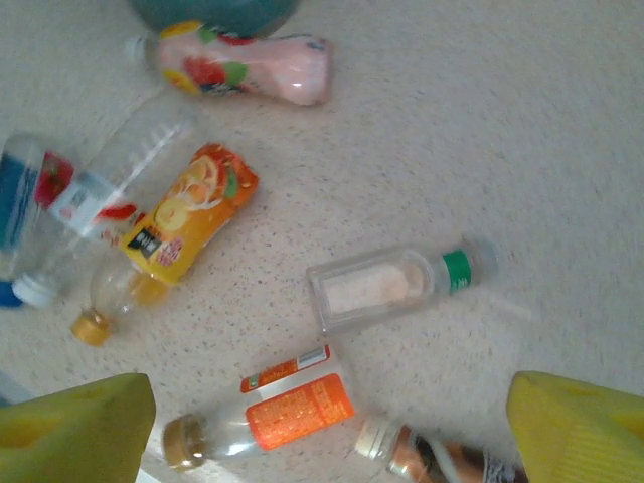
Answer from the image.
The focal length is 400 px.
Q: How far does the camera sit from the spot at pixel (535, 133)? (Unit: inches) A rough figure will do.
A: 16in
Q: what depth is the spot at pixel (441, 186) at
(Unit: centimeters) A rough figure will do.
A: 39cm
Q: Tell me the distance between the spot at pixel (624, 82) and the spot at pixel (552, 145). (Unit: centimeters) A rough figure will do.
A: 11cm
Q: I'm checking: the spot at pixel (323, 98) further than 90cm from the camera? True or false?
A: false
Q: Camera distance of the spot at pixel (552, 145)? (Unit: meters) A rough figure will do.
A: 0.40m
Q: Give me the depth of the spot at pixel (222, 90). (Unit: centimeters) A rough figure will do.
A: 40cm
